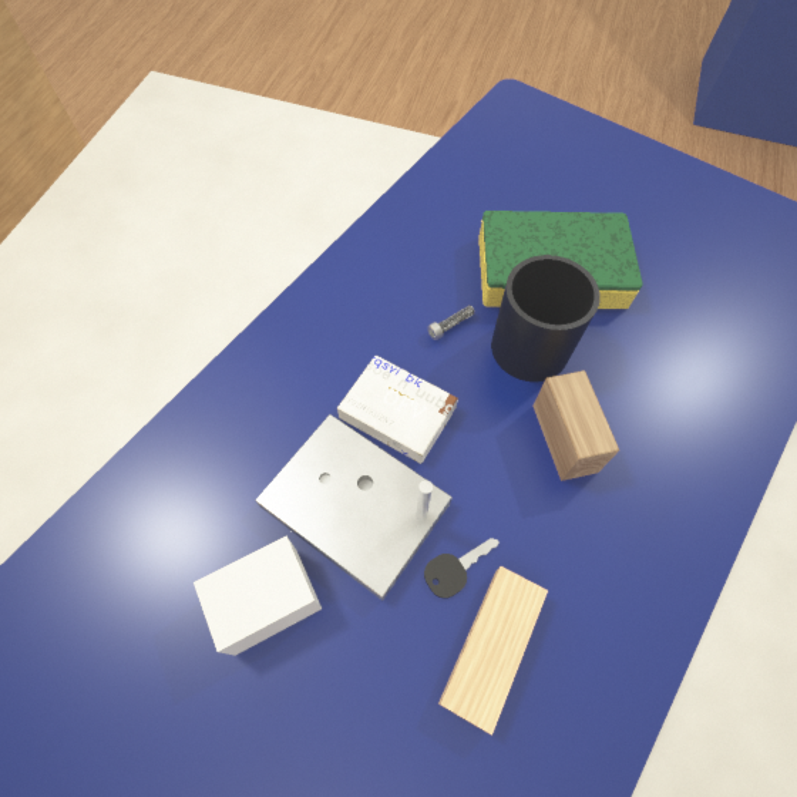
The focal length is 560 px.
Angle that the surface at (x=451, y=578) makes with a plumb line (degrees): 90
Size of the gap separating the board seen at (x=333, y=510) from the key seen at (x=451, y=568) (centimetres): 1
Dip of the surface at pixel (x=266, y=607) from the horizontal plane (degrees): 0
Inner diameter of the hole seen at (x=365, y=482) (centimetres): 1
